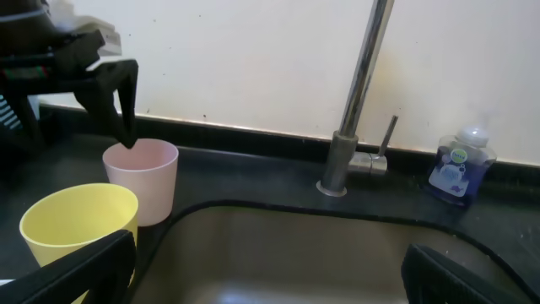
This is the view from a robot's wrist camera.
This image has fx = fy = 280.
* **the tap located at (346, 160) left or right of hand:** Right
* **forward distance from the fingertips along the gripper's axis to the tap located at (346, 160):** 28.7 centimeters
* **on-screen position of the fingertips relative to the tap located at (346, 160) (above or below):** Below
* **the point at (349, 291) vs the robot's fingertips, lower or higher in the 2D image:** Lower
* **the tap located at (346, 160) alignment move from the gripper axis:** Right 11.0 centimeters / down 12.9 centimeters
